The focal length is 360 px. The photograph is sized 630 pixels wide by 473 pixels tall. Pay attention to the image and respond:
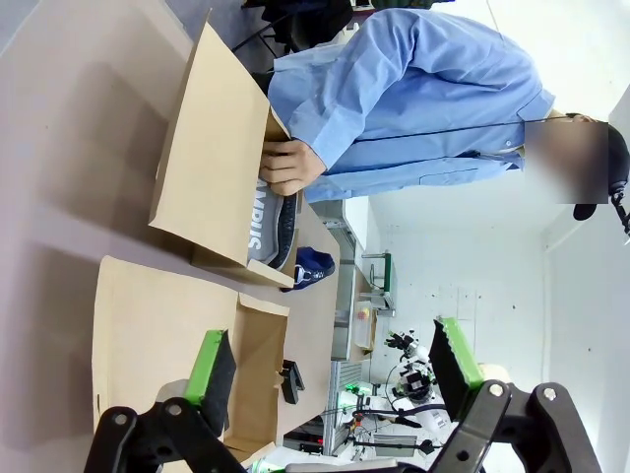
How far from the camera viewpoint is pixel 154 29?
0.359 m

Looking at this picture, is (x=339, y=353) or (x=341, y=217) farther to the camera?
(x=339, y=353)

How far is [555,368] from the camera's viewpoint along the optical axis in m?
2.978

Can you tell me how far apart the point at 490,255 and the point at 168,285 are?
411.8 cm

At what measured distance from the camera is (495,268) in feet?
12.249

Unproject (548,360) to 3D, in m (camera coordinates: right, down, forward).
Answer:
(2.551, 1.290, 3.158)

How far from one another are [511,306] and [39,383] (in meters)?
4.126

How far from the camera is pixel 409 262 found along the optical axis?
4061mm

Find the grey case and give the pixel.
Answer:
(271, 222)

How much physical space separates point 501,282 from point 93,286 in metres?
4.106

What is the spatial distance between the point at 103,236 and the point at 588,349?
3.642 m

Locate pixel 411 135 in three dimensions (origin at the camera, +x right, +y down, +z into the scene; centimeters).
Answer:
(20.6, -22.5, 71.7)

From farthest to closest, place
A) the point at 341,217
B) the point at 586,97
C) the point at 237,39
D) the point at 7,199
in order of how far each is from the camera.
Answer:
the point at 586,97
the point at 237,39
the point at 341,217
the point at 7,199

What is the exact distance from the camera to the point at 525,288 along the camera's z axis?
354.5 centimetres

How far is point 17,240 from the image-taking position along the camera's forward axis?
0.222 metres

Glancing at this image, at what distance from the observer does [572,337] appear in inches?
110.71

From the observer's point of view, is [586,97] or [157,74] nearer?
[157,74]

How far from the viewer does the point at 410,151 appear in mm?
736
